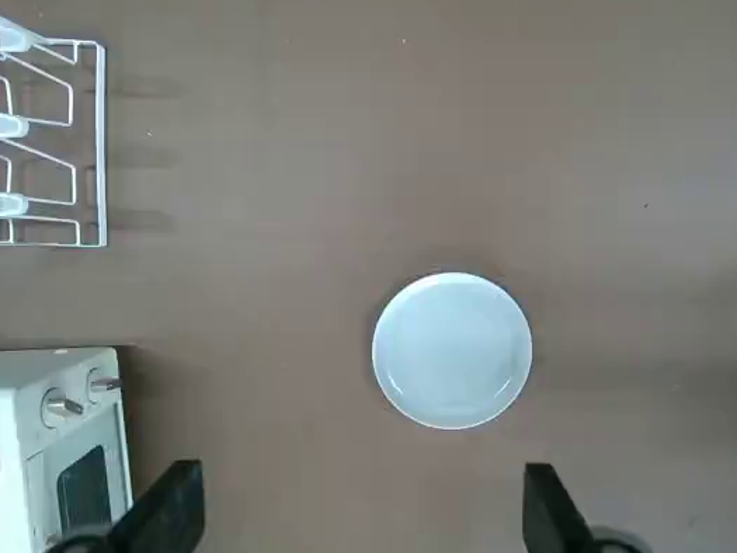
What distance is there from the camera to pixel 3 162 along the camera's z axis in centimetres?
65.4

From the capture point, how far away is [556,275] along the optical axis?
633 mm

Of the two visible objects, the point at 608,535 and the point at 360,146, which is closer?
the point at 608,535

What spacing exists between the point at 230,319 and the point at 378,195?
228 mm

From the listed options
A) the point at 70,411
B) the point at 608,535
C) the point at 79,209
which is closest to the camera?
the point at 608,535

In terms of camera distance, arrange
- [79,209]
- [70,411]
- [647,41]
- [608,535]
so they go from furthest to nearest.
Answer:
1. [79,209]
2. [647,41]
3. [70,411]
4. [608,535]

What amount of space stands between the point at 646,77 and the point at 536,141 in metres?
0.143

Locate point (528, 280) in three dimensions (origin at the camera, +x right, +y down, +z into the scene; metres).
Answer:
(0.189, 0.004, 0.635)

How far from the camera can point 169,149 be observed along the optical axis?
25.39 inches

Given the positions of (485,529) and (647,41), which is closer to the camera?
(647,41)

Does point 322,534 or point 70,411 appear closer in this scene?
point 70,411

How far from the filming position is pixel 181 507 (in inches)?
5.01

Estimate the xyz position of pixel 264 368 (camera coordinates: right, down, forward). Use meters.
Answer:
(-0.124, 0.111, 0.661)

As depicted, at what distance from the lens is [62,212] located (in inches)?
25.81

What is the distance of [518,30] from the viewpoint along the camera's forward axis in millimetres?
613

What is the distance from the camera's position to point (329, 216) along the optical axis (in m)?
0.642

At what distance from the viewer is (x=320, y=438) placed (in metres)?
0.664

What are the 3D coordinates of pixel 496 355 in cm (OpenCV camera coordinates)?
(15.2, 9.4, 63.6)

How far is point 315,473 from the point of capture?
0.669 meters

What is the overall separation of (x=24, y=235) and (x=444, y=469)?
0.575 meters

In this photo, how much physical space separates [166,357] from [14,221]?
23.6 cm

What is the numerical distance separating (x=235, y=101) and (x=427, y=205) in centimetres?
25.0

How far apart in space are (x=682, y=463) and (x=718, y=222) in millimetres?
298
